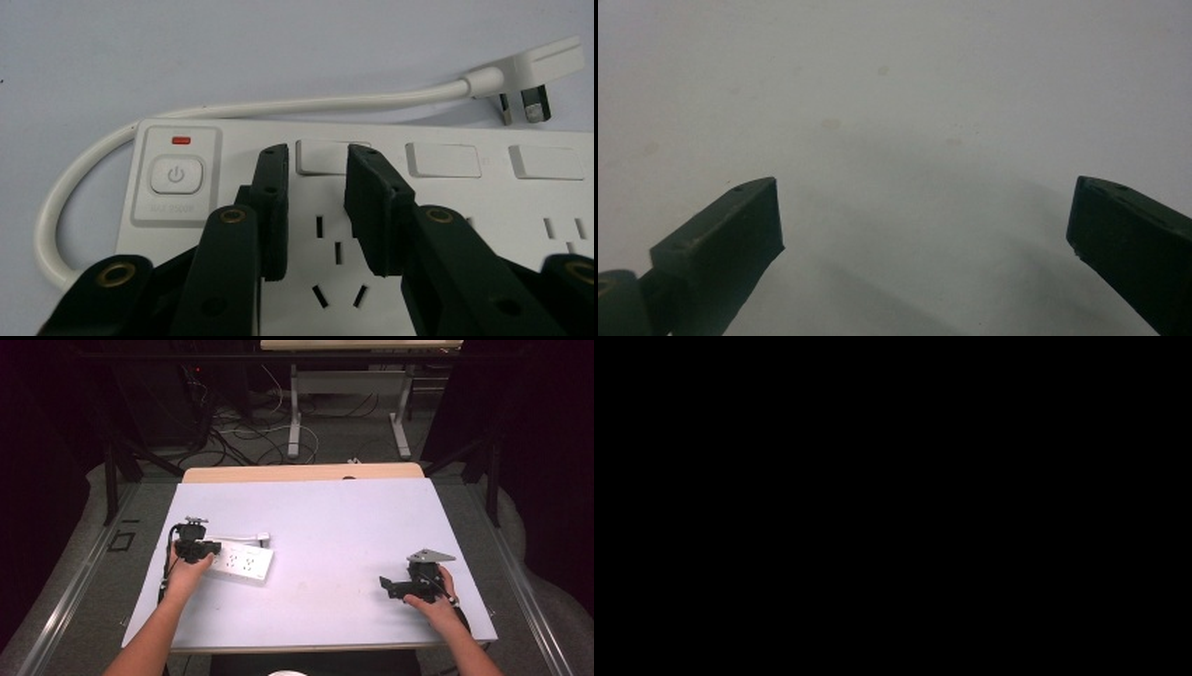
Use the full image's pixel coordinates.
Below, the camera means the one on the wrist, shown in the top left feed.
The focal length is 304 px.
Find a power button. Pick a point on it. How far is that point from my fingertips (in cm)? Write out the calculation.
Where the fingertips would meet: at (324, 185), depth ≈ 11.2 cm
Power button: at (175, 174), depth ≈ 10.9 cm
Forward = object depth - fingertip depth = 10.9 - 11.2 = -0.3 cm
Right of the fingertips ≈ -5.4 cm
Down from the fingertips ≈ -0.4 cm
Total distance = √(forward² + right² + down²) = √((-0.3)² + (-5.4)² + (-0.4)²) = 5.4 cm
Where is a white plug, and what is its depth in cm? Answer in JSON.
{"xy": [538, 66], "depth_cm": 13.0}
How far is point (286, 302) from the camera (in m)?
0.10
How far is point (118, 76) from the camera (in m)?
0.15
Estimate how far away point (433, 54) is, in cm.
17.1
